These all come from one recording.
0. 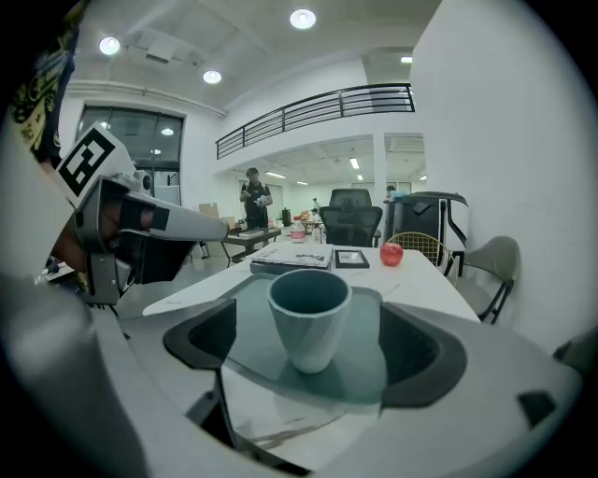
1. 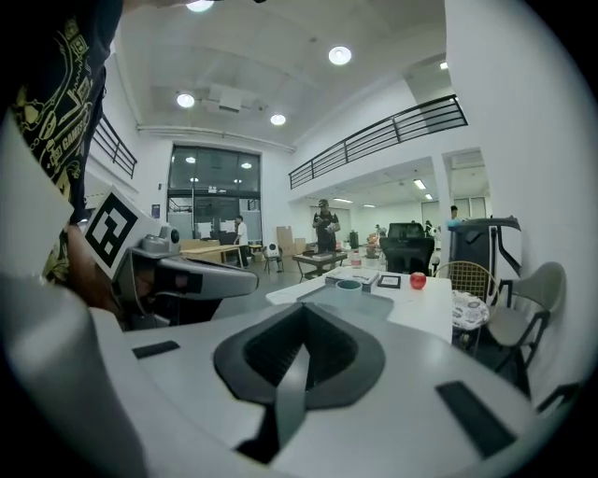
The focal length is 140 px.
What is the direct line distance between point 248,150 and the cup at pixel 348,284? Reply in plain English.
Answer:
approx 21 feet
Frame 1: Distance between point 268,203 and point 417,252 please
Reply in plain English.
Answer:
They're about 18 feet apart.
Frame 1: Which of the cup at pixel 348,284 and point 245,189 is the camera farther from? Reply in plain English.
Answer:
Farther: point 245,189
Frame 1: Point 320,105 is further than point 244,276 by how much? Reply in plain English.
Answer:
About 12 feet further away.
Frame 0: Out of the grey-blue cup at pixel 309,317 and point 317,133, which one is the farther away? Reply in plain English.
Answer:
Point 317,133, it's more distant.
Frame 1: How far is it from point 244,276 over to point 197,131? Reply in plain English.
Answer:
Somewhere around 21 feet.
